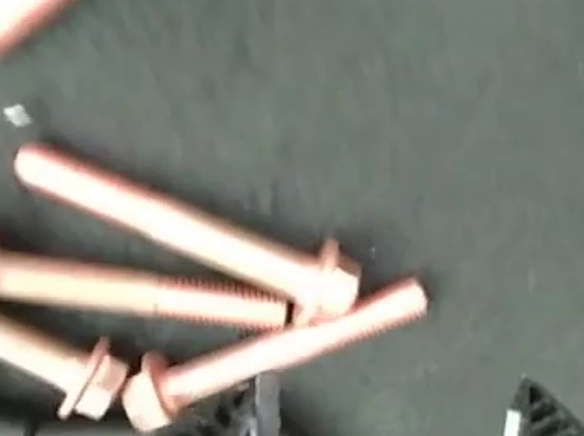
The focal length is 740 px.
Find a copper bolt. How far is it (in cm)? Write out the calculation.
Location: (157, 392)
Edge pixels: (122, 404), (416, 280)
Apparent span = sqrt((416 - 122)^2 + (404 - 280)^2) = 319 px
Physical span: about 8.0 cm
Distance from the camera = focal length * physical span / apparent span = 740 * 8.0 / 319 = 18.6 cm
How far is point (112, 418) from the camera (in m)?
0.193
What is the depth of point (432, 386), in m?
0.190
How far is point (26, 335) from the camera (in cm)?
17.6
